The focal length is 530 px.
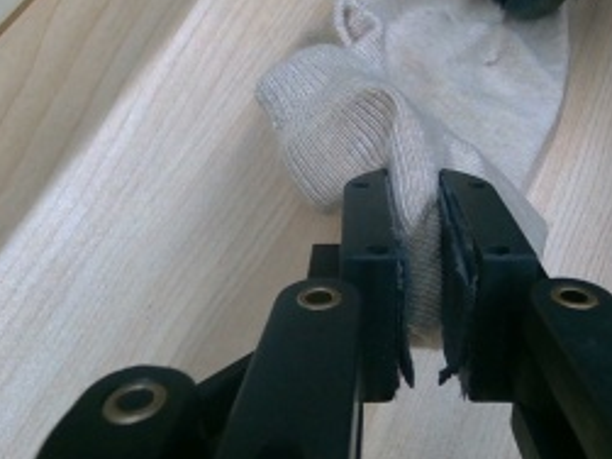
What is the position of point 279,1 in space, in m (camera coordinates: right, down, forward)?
(-0.009, -0.082, 0.192)

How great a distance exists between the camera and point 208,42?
0.608 feet

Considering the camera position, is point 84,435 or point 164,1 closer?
point 84,435

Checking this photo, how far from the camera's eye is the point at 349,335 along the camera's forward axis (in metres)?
0.070

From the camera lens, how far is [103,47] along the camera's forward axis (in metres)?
0.182

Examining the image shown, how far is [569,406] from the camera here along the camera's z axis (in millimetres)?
60

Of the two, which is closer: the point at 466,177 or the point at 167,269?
the point at 466,177

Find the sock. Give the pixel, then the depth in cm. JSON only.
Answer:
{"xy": [432, 89], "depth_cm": 17.7}

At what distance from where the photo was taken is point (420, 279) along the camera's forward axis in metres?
0.103

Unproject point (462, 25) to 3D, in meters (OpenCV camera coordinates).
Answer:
(0.056, -0.074, 0.185)

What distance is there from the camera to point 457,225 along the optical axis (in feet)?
0.308

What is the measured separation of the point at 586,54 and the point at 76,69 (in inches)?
7.21

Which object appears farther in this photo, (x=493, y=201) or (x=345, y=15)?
(x=345, y=15)

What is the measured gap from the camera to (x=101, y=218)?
166 mm

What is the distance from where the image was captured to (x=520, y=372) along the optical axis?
7.9 centimetres

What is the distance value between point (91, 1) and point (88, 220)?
0.255 feet

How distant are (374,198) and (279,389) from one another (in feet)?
0.166

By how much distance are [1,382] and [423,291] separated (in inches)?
4.62
